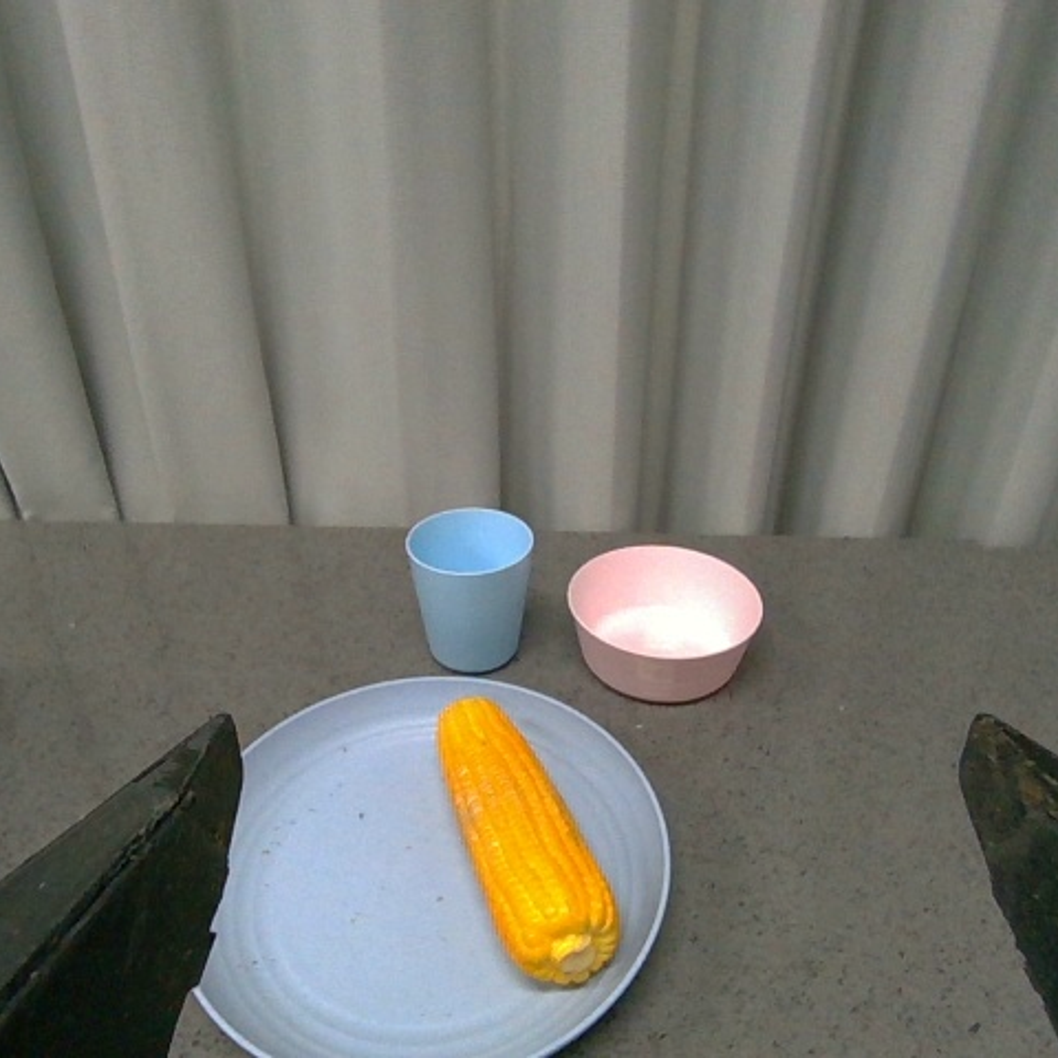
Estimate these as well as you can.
Question: In this image, is the corn narrower than 3cm?
Answer: No

Question: Camera-to-corn range (centimeters)? Just the number.
Answer: 35.9

Question: Let me check the distance from the corn at x=545, y=887 to the plate at x=355, y=948. In centimeters, please. Just the number.
Answer: 9.4

Question: Where along the depth axis is the plate, counting from the camera (centimeters)? Just the number.
Answer: 38.4

